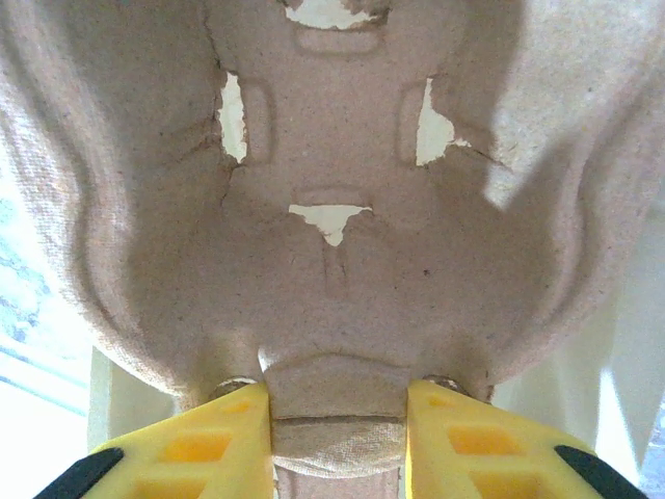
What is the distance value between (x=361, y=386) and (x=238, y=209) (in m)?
0.053

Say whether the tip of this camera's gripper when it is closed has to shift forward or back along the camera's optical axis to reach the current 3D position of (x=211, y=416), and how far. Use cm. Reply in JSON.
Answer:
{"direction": "back", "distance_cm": 1.8}

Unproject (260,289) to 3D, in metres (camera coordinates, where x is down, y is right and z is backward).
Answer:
(0.009, -0.017, -0.094)

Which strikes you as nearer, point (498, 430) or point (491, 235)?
point (498, 430)

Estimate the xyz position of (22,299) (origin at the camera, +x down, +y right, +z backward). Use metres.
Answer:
(0.046, -0.286, -0.369)

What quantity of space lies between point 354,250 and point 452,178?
3.0 cm

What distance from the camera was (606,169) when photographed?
6.9cm

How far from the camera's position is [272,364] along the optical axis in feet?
0.276

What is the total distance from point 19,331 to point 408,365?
0.428m

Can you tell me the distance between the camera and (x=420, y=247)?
0.104 meters

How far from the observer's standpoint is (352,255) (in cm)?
10.1

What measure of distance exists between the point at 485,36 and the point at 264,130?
5.2 centimetres

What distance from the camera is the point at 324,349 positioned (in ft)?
0.278

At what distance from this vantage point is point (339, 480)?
0.093 metres

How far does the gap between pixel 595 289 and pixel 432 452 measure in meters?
0.045

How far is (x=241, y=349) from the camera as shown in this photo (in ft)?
0.289

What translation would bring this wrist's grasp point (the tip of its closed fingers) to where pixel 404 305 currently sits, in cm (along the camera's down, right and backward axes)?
(-2.3, 1.5, -0.1)

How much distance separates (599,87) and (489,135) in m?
0.023

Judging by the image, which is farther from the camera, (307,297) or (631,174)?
(307,297)

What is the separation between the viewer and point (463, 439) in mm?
71

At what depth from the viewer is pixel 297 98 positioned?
0.315ft

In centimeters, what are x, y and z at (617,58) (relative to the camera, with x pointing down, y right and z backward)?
(-2.9, 4.3, -6.1)

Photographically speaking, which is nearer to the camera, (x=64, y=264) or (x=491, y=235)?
(x=64, y=264)

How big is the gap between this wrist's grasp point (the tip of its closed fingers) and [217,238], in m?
0.048

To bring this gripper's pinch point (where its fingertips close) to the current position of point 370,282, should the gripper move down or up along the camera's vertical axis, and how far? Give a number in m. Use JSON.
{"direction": "up", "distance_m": 0.028}
